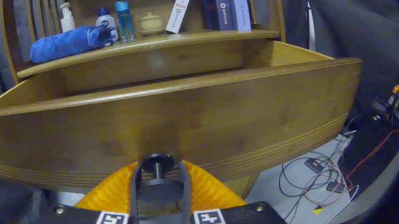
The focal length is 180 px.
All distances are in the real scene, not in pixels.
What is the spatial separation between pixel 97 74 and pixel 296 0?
102.5 centimetres

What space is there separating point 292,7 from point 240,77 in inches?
37.18

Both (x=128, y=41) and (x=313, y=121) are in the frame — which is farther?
(x=128, y=41)

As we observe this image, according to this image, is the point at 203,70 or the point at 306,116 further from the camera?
the point at 203,70

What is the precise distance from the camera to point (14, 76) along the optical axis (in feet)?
0.653

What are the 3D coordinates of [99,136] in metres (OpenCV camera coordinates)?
(-0.075, 0.023, 0.122)

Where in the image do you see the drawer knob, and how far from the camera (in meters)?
(157, 165), 0.136 meters

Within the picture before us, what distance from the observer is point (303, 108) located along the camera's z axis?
0.157m

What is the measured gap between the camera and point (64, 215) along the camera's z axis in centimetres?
5.2

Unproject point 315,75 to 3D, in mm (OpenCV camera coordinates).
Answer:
(112, -35, 143)

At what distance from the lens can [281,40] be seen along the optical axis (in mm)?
310

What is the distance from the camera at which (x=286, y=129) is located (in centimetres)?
16.4

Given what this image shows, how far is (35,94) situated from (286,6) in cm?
105.2

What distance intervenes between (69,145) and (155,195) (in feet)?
0.280

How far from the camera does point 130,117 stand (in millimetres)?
121

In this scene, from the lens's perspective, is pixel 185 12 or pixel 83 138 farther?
pixel 185 12

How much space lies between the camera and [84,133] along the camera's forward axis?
118 millimetres

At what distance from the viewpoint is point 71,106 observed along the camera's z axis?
10.6cm
